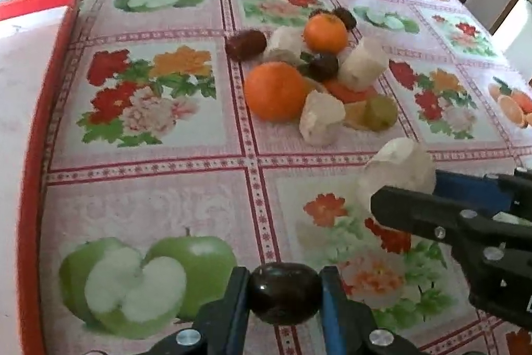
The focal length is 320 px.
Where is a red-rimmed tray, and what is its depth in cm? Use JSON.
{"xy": [33, 210], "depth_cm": 11.6}
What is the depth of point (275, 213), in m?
0.16
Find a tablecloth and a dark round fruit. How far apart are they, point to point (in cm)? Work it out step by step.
Tablecloth: pixel (163, 168), depth ≈ 16.0 cm
Dark round fruit: pixel (285, 293), depth ≈ 10.7 cm
Gap in the image plane ≈ 7.9 cm
Depth gap = 16.0 - 10.7 = 5.3 cm
Distance = √(gap in the image plane² + depth gap²) = √(7.9² + 5.3²) = 9.5 cm
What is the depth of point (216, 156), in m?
0.17
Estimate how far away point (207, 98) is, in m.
0.19
